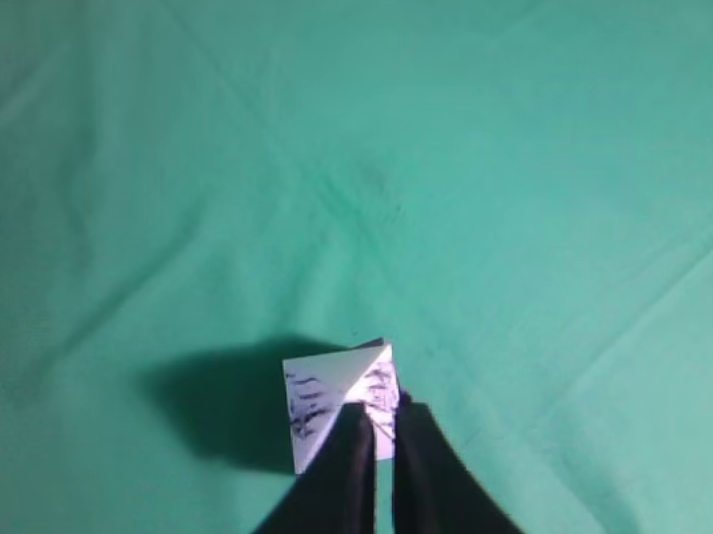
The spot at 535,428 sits 439 mm from the camera.
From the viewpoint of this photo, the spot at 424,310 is 459 mm away.
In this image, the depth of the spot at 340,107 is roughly 506 mm.
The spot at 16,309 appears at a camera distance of 446 mm.
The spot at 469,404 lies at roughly 442 mm from the camera.
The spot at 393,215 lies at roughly 480 mm from the camera.
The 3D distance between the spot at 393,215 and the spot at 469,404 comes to 145 mm.
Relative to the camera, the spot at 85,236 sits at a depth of 463 mm.
